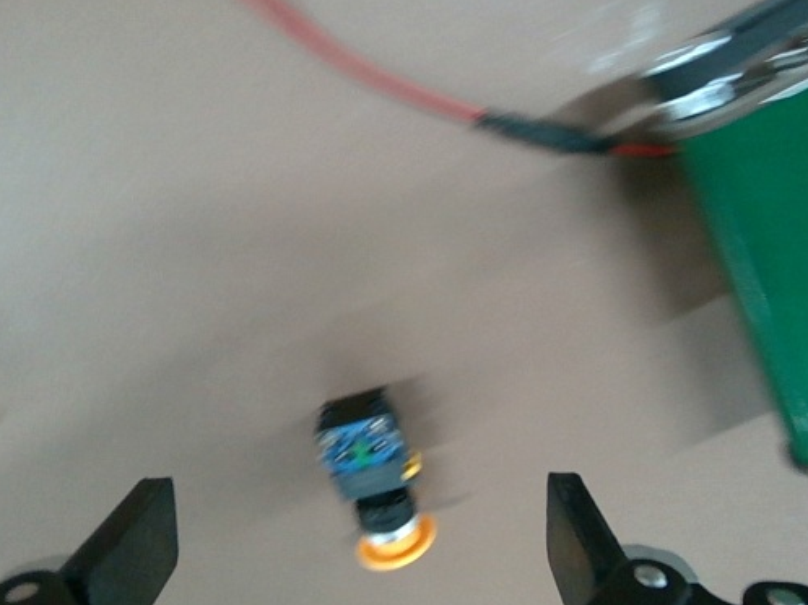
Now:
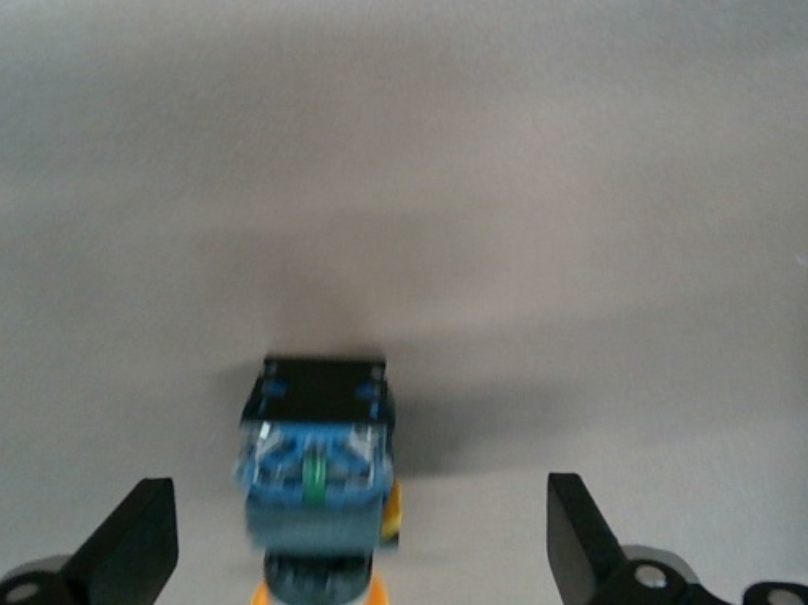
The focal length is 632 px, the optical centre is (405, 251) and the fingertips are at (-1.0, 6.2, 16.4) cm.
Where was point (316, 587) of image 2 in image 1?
[384, 516]
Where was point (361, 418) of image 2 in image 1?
[376, 414]
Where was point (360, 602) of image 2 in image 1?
[414, 523]
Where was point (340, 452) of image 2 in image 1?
[368, 434]
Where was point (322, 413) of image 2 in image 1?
[354, 417]
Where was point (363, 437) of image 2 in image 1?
[379, 422]
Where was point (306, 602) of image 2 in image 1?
[382, 527]
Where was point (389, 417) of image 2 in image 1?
[391, 411]
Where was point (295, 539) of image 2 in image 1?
[362, 489]
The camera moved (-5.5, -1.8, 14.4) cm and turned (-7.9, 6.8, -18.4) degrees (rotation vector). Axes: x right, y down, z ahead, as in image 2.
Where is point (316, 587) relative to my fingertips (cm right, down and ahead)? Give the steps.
In image 1: (384, 516)
Lens distortion: small
Without the rotation = (384, 516) rotated by (7.9, -6.8, 18.4) degrees = (245, 393)
Shift in y = 393 - 587 = -194 px
Pixels from centre = 393 - 251 = 142 px
Depth = (focal length · move down - pixels from centre · move ahead) / shift = (632 · (-1.8) - 142 · 14.4) / (-194) = (-1137.6 - 2044.8) / (-194) = -3182.4 / (-194) = 16.4 cm
Right of the camera = (x - centre x) · depth / focal length = (316 - 405) · 16.4 / 632 = -2.3 cm
Down from the camera = (y - centre y) · depth / focal length = (587 - 251) · 16.4 / 632 = 8.7 cm
Offset = (right, down, depth) - fingertips = (-2.3, 8.7, 16.4) - (-1.0, 6.2, 16.4) = (-1.3, 2.5, 0.0) cm
Would closing now pinch that exact spot? no
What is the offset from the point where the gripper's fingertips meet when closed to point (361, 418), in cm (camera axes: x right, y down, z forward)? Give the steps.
In image 1: (376, 414)
Lens distortion: small
Without the rotation = (376, 414) rotated by (7.9, -6.8, 18.4) degrees = (267, 298)
Shift in y = 298 - 418 = -120 px
Pixels from centre = 298 - 251 = 47 px
Depth = (focal length · move down - pixels from centre · move ahead) / shift = (632 · (-1.8) - 47 · 14.4) / (-120) = (-1137.6 - 676.8) / (-120) = -1814.4 / (-120) = 15.1 cm
Right of the camera = (x - centre x) · depth / focal length = (361 - 405) · 15.1 / 632 = -1.1 cm
Down from the camera = (y - centre y) · depth / focal length = (418 - 251) · 15.1 / 632 = 4.0 cm
Offset = (right, down, depth) - fingertips = (-1.1, 4.0, 15.1) - (-1.0, 6.2, 16.4) = (-0.1, -2.2, -1.3) cm
Would closing now pinch that exact spot? no
